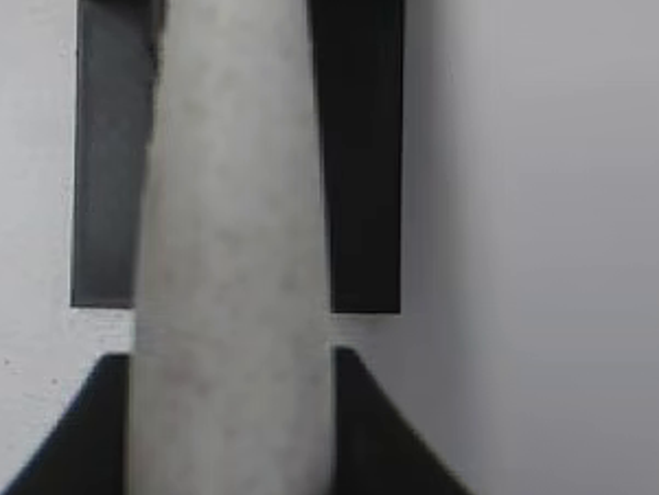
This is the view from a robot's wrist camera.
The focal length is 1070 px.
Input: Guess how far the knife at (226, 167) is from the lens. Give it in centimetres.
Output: 9.2
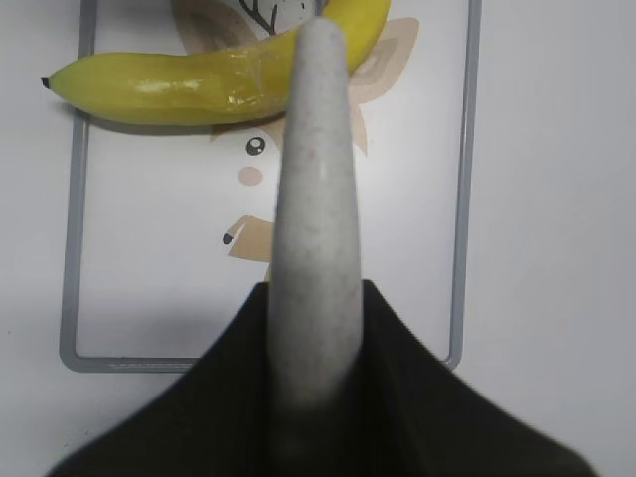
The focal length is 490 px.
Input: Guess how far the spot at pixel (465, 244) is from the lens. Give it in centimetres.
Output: 28.3
